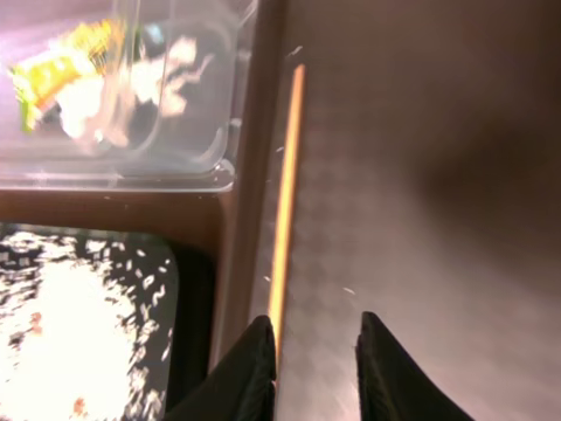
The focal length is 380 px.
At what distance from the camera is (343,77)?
22.1 cm

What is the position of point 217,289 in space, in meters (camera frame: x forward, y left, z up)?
(0.237, 0.038, -0.048)

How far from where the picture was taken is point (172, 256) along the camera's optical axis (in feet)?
0.853

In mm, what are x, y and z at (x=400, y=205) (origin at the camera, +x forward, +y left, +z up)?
(198, -64, 3)

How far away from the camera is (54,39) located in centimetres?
33.3

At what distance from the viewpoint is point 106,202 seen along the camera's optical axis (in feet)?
0.964

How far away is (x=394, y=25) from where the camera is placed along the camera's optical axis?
211 mm

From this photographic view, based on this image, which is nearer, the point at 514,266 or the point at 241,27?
the point at 514,266

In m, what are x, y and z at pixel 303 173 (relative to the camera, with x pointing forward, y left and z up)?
(0.224, -0.014, 0.022)

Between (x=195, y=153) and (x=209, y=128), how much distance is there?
0.064 feet

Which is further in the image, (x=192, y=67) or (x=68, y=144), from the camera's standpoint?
(x=68, y=144)

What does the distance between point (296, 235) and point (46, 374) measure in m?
0.231

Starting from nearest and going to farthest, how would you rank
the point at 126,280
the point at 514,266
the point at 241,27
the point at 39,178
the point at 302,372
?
1. the point at 514,266
2. the point at 302,372
3. the point at 241,27
4. the point at 126,280
5. the point at 39,178

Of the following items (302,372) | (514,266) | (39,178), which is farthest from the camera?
(39,178)

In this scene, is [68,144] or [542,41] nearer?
[542,41]

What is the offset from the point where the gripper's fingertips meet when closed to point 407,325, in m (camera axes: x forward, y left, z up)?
(0.095, -0.058, -0.025)

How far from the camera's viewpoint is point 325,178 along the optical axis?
0.218 meters

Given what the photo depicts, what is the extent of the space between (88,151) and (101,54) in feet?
0.242

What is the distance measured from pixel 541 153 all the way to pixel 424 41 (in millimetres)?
86

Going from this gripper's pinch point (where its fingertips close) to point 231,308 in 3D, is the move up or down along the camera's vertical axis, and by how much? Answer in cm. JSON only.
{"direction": "down", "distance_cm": 2.5}

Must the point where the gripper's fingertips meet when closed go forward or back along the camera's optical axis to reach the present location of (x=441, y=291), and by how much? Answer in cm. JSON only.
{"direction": "forward", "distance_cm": 9.0}

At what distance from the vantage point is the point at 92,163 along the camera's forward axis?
284mm

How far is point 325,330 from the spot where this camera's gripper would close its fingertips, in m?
0.119

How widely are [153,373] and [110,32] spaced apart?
0.240 m

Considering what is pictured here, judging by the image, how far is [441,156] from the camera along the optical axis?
0.629ft

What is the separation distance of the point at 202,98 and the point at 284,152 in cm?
7.3

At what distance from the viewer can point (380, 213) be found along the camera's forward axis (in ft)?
0.662
